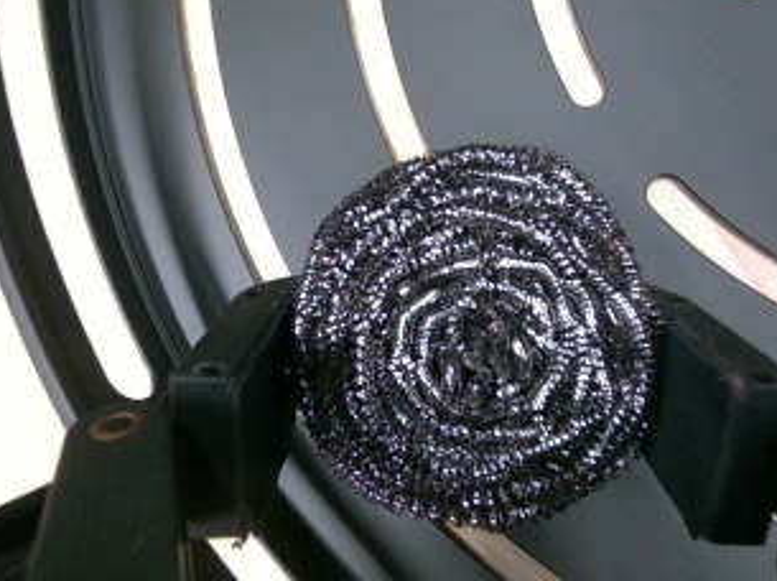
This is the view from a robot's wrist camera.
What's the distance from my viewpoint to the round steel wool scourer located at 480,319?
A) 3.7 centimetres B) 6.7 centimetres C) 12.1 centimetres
B

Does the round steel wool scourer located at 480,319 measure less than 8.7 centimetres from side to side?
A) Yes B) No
A

